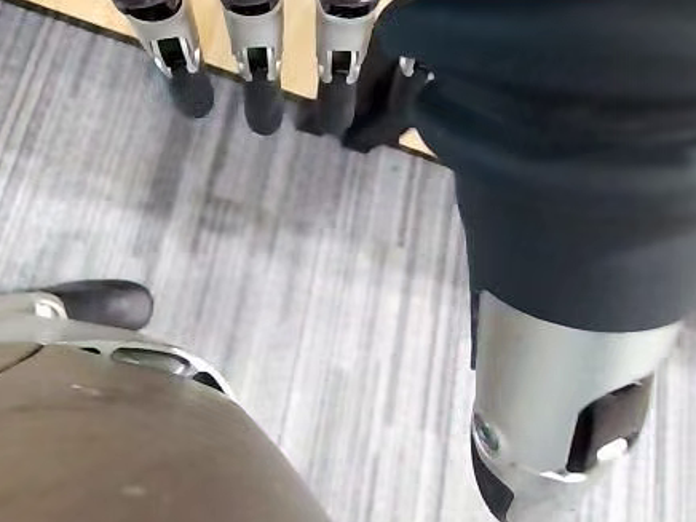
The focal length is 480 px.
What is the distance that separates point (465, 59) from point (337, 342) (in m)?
0.658

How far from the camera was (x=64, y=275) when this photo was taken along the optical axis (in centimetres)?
56.7

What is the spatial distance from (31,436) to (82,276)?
20.45 inches

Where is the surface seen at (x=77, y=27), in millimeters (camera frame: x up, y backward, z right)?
(303, -598, -351)

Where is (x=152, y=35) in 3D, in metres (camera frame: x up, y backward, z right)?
(0.064, -0.132, -0.055)

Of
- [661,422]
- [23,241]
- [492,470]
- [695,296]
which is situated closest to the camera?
[695,296]

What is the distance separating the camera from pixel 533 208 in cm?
7.3

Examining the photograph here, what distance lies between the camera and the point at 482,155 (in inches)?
2.86

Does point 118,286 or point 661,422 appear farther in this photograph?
point 661,422

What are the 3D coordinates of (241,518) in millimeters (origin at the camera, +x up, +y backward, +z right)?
(-55, -106, -23)

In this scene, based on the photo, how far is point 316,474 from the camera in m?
0.675

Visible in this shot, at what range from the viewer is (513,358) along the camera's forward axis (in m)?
0.094

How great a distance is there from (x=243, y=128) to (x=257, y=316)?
0.267 metres

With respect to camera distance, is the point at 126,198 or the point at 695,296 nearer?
the point at 695,296

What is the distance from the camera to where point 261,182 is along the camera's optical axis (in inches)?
26.74

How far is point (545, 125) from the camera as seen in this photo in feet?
0.216

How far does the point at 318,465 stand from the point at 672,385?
697mm

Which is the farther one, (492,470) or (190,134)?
(190,134)

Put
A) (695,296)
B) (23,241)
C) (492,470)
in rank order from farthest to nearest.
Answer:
(23,241) > (492,470) > (695,296)

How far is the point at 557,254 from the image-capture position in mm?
77

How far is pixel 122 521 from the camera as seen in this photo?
94 millimetres

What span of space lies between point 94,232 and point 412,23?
1.996 feet

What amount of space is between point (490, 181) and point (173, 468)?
0.097 m
